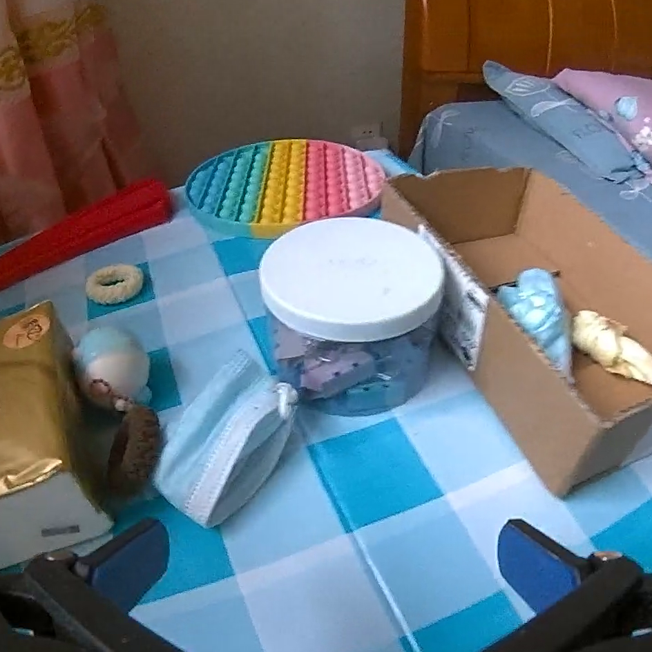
**Question:** In a horizontally flipped copy of this photo, which side of the blue face mask at <228, 445> would the white-lidded jar at <351, 314> be on: right or left?
**Answer:** left

**Question:** Which way could the blue face mask at <228, 445> slide in the image and risk hitting the white-lidded jar at <351, 314>, right or left?
**Answer:** right

